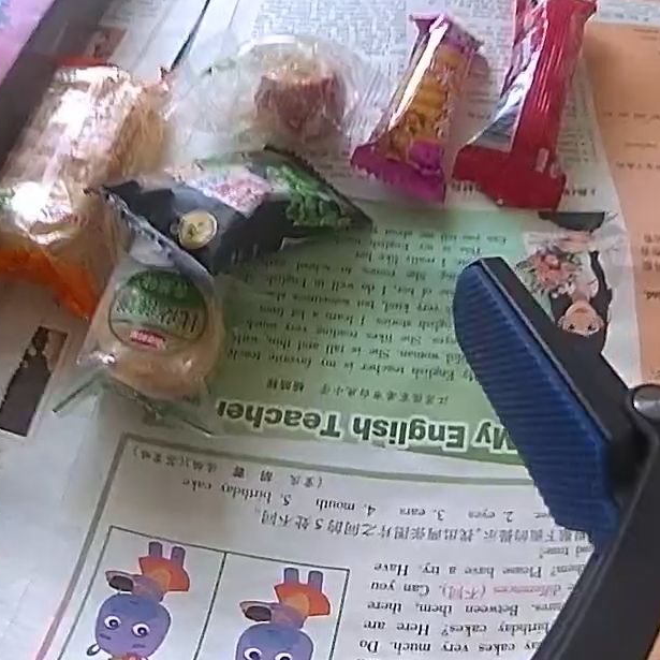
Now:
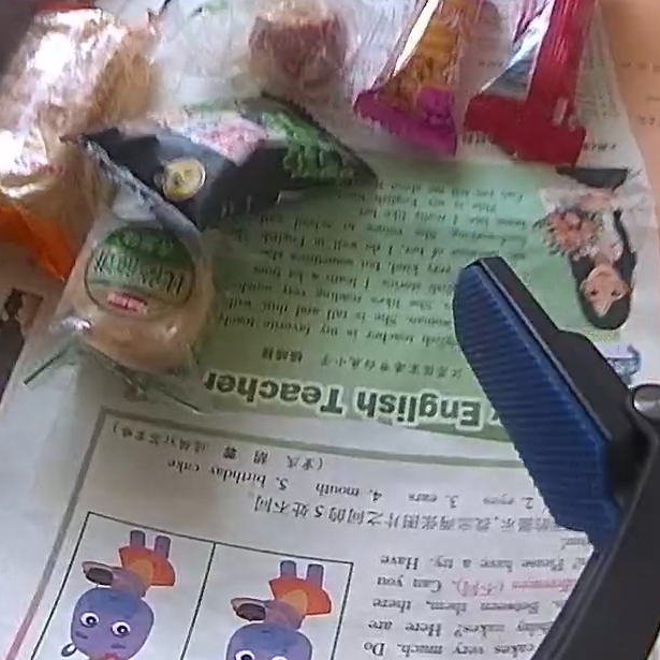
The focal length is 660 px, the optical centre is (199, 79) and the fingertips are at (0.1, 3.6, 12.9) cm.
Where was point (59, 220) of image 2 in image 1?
[83, 265]
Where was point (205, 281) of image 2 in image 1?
[217, 320]
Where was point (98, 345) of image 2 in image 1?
[121, 377]
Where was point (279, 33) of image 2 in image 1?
[282, 92]
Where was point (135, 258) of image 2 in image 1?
[154, 299]
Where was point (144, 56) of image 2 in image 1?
[158, 112]
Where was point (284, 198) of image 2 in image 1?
[287, 244]
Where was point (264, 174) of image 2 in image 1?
[269, 224]
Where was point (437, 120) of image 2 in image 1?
[427, 171]
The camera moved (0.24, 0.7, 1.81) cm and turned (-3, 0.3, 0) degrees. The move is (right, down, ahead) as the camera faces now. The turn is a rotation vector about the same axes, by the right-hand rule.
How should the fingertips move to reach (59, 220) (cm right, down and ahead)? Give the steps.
Same point in image 1: (83, 265)
Lens distortion: small
With the camera's turn undone = (83, 265) rotated by (3, -0.3, 0) degrees = (81, 228)
Disparity in x = 81 - 59 = 22 px
Pixels from centre = 81 - 199 = -118 px
Depth = (focal length * move right - pixels from centre * move ahead) / disparity = (660 * 0.24 - (-118) * 1.81) / 22 = (158.4 - (-213.58)) / 22 = 371.98 / 22 = 16.9 cm
Right of the camera = (x - centre x) * depth / focal length = (59 - 199) * 16.9 / 660 = -3.6 cm
Down from the camera = (y - centre y) * depth / focal length = (220 - 79) * 16.9 / 660 = 3.6 cm
Offset = (right, down, depth) - fingertips = (-3.6, 3.6, 16.9) - (0.1, 3.6, 12.9) = (-3.7, 0.0, 4.0) cm
If I closed now, would that point be between the fingertips? no
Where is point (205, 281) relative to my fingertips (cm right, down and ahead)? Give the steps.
Same point in image 1: (217, 320)
Lens distortion: small
With the camera's turn undone = (217, 320) rotated by (3, -0.3, 0) degrees = (213, 282)
Disparity in x = 213 - 205 = 8 px, too small to triangulate
Depth by eye ~ 14.8 cm
Right of the camera ~ 0.1 cm
Down from the camera ~ 4.7 cm
Offset = (right, down, depth) - fingertips = (0.1, 4.7, 14.8) - (0.1, 3.6, 12.9) = (0.0, 1.1, 1.9) cm
If I closed now, would that point be between the fingertips? no
